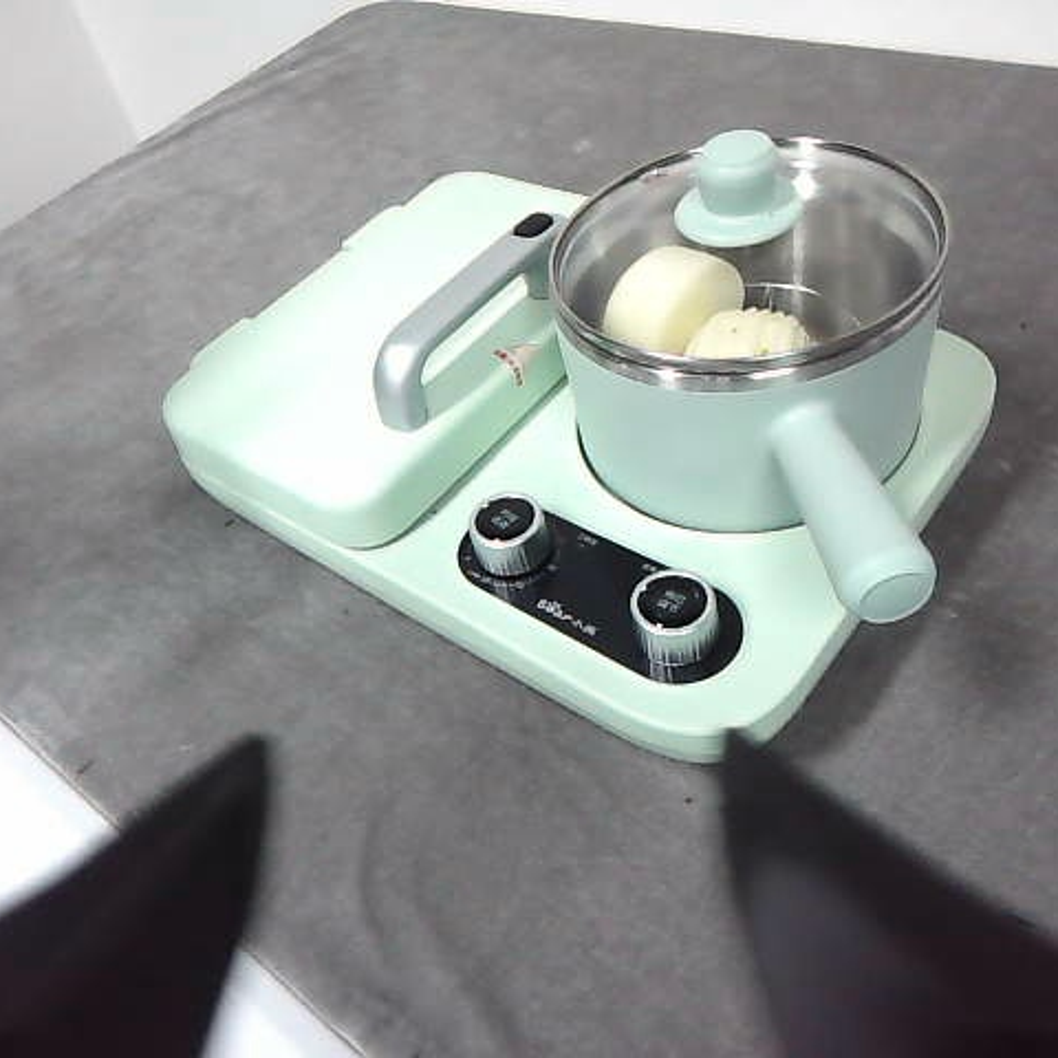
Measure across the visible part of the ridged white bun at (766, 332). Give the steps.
Physical size ≈ 4.4 cm
Edge pixels: (697, 332), (805, 332)
Apparent size = 805 − 697 = 108 px
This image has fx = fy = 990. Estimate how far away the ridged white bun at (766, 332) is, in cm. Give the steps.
Distance from the camera = focal length × physical size / apparent size = 990 × 4.4 / 108 = 40.3 cm
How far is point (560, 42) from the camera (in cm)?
92.2
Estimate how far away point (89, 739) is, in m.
0.486
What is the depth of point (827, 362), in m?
0.357
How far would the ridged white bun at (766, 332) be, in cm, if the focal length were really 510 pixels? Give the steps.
Distance from the camera = focal length × physical size / apparent size = 510 × 4.4 / 108 = 20.8 cm
